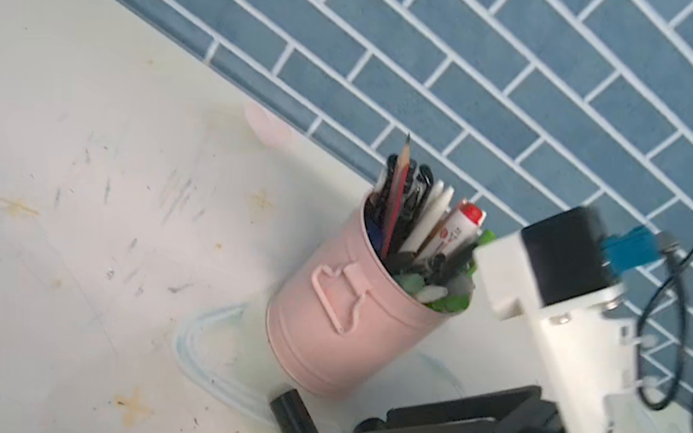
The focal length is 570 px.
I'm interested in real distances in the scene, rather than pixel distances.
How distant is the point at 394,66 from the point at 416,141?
0.266 ft

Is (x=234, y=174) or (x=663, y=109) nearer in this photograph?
(x=234, y=174)

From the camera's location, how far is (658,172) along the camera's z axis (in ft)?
2.025

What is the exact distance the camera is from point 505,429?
8.55 inches

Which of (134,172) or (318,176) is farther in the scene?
(318,176)

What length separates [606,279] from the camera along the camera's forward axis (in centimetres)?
21.3

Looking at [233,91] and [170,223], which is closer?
[170,223]

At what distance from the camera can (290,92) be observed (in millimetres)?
599

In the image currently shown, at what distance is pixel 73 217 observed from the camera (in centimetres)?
36.0

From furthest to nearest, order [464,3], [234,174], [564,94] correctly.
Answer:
[564,94]
[464,3]
[234,174]

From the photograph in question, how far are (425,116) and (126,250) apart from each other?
1.124ft

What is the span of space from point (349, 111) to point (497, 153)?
0.159 meters

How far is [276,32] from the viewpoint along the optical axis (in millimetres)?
566

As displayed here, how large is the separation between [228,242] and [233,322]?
0.223 feet

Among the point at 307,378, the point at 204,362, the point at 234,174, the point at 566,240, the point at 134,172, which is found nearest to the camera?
the point at 566,240

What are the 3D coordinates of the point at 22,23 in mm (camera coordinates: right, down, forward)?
(-246, -134, 436)

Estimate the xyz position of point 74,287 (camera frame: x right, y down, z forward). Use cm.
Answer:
(-16.4, 4.1, 33.1)

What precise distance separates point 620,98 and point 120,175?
0.456 metres

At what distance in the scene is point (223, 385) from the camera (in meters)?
0.354

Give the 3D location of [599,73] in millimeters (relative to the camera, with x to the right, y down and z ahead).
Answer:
(228, -117, 563)

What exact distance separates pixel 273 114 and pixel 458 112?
18.4cm

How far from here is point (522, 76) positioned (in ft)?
1.879

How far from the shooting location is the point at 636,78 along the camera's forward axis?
22.16 inches
